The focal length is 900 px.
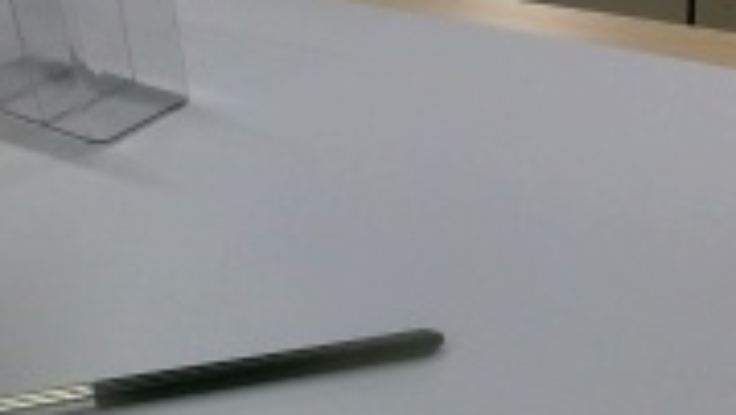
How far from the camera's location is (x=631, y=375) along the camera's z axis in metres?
0.254

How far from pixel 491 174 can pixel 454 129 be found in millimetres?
44

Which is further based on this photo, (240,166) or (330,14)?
(330,14)

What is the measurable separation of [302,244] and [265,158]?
0.227 ft

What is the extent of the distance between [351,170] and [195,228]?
2.74 inches

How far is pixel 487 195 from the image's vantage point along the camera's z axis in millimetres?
343

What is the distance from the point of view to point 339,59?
46.6 cm

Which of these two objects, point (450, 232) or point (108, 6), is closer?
point (450, 232)

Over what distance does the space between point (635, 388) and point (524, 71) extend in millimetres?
223

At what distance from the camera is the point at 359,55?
1.538 ft

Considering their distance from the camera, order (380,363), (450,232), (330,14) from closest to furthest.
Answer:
(380,363), (450,232), (330,14)

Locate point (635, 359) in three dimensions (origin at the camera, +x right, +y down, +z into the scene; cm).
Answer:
(7.7, 4.4, 25.9)

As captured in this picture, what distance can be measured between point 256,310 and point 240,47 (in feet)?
0.780

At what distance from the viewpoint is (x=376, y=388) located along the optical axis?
25.4cm

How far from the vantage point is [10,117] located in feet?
1.404

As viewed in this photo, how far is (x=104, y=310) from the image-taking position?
0.957ft

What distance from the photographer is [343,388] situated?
0.836ft

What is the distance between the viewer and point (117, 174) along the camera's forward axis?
37.2cm

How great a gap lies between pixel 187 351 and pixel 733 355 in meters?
0.161

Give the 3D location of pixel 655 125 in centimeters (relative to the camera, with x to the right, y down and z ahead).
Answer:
(12.1, -3.4, 38.4)

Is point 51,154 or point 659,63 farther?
point 659,63

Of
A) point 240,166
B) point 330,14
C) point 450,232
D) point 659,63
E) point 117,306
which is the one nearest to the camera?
point 117,306

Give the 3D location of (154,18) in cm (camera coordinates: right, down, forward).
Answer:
(-9.6, -8.5, 39.9)
